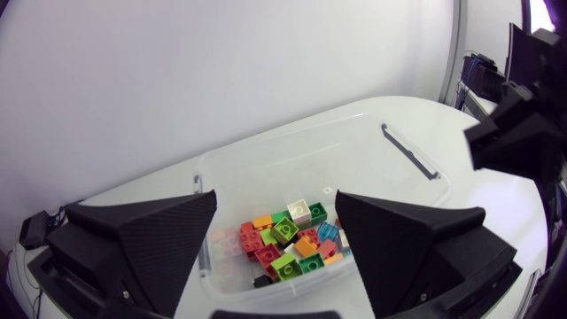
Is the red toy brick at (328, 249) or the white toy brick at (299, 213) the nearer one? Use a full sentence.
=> Of the red toy brick at (328, 249) and the white toy brick at (299, 213), the lower depth value goes to the red toy brick.
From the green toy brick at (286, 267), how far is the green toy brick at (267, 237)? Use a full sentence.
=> The distance from the green toy brick at (286, 267) to the green toy brick at (267, 237) is 67 mm.
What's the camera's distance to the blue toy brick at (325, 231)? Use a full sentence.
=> The distance from the camera to the blue toy brick at (325, 231) is 298 mm.
